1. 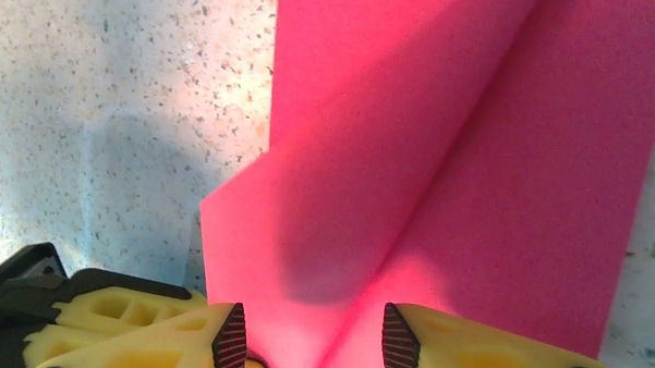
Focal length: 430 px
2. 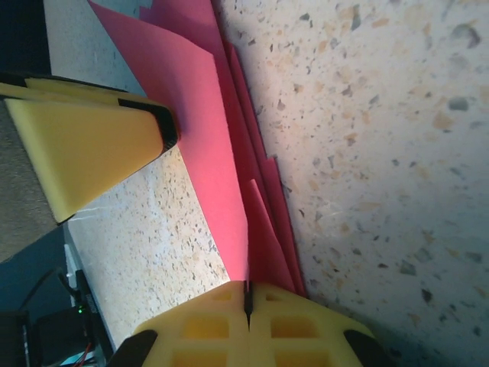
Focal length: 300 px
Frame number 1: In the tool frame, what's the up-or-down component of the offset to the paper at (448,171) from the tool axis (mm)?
up 26
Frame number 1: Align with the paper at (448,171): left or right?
right
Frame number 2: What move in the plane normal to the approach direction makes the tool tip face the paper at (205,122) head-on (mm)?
left 15, up 46
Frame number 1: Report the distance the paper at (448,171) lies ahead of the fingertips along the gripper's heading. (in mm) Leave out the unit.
22
